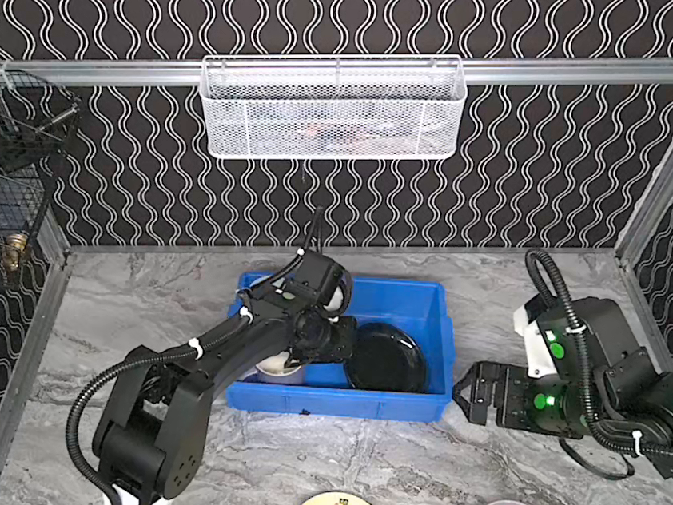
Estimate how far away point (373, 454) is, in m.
0.946
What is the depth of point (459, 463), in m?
0.938
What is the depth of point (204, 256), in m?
1.222
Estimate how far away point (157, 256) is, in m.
1.221
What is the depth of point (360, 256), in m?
1.225
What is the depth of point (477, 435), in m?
0.971
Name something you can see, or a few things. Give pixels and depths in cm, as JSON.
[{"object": "white wire mesh basket", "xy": [405, 116], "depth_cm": 96.3}]
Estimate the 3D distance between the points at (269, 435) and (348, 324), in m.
0.233
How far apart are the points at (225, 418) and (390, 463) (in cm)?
27.7
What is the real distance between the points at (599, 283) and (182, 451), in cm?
94.4
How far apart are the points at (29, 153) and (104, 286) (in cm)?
30.9
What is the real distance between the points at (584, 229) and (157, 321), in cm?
87.7
